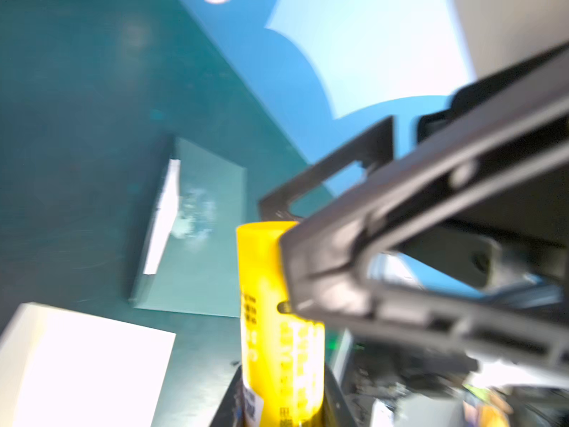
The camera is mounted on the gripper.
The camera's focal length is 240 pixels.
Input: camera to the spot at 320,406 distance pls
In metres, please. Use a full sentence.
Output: From the viewpoint of this photo, the spot at 320,406 is 0.064 m away.
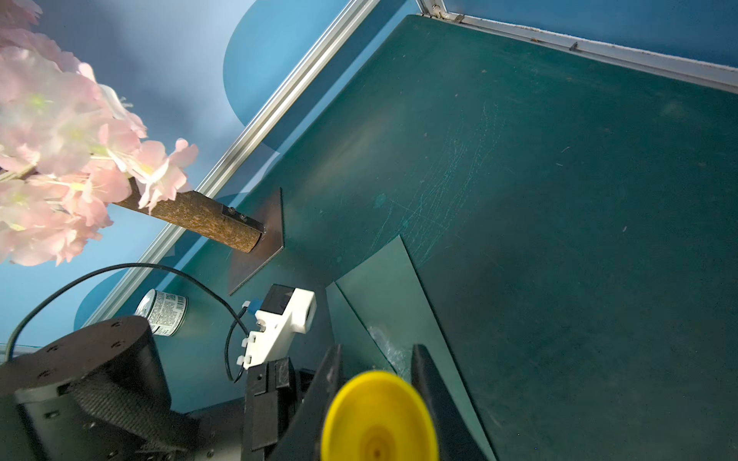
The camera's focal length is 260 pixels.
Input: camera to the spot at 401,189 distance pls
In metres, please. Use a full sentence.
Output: From the viewpoint of this photo, the spot at 401,189 is 0.314 m away.
